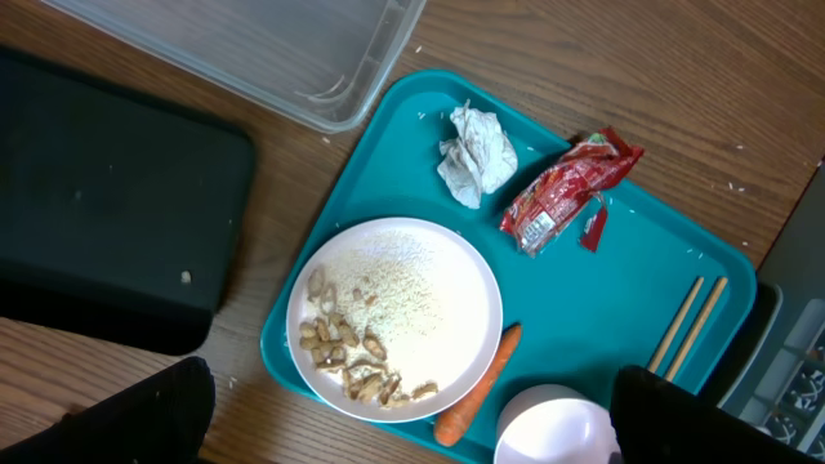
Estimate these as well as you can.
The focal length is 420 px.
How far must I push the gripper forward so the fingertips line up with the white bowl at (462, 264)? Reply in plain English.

Around 24.7 cm forward.

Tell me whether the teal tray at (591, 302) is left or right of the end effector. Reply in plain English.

Hmm, right.

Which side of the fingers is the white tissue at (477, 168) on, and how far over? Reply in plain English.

Something like 5.0 cm to the right.

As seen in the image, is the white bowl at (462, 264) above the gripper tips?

Yes.

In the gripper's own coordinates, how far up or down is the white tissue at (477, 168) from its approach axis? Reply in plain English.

Shift 2.6 cm down.

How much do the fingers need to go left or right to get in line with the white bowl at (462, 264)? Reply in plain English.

4.2 cm to the right or so.

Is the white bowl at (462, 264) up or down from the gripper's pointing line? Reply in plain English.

To aim directly at the white bowl at (462, 264), the end effector must shift, in its own frame, down.

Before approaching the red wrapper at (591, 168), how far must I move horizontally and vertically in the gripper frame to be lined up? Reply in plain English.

Go 15.0 cm to the right and 3.4 cm down.

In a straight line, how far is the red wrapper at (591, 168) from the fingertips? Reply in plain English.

31.1 cm, roughly.

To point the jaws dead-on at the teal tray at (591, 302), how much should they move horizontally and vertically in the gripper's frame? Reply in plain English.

To center the teal tray at (591, 302) on the tool axis, the gripper moves 17.0 cm to the right and 16.4 cm down.

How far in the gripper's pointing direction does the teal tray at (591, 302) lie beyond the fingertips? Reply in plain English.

That'd be 26.1 cm.

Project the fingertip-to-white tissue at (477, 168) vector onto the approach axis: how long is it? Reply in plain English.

That'd be 24.6 cm.

